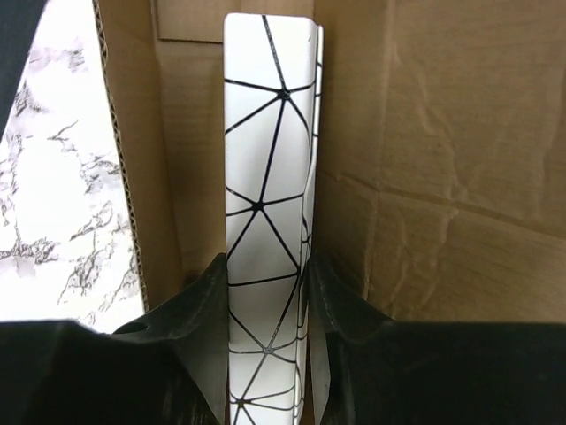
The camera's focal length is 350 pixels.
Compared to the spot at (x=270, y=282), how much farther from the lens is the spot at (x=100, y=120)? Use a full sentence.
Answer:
Relative to the spot at (x=270, y=282), the spot at (x=100, y=120) is further back by 1.6 in.
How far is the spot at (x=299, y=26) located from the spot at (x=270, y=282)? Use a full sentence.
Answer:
The distance separating the spot at (x=299, y=26) and the spot at (x=270, y=282) is roughly 3.3 in.
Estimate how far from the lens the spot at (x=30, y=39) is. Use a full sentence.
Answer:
From the look of it, the spot at (x=30, y=39) is 6.2 in from the camera.
